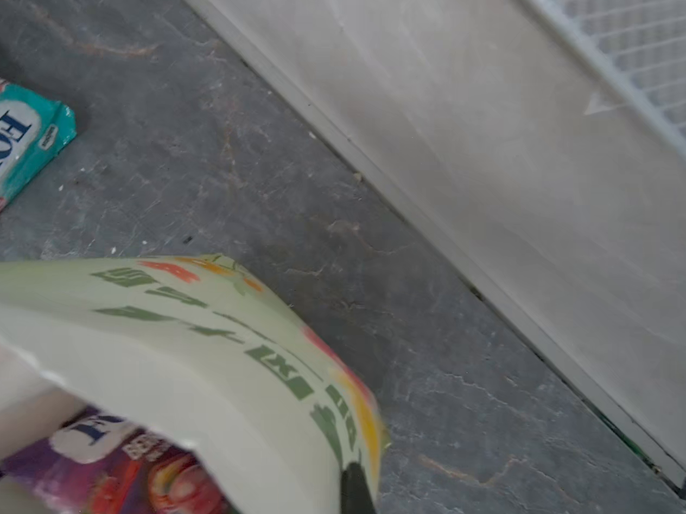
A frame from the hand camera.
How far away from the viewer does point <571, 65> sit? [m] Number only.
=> 0.222
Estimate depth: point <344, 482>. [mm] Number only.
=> 75
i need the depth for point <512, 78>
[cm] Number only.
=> 25.0
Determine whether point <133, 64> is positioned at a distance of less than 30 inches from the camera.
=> yes
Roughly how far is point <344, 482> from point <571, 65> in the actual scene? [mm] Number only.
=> 251
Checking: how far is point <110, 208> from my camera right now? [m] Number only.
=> 0.339
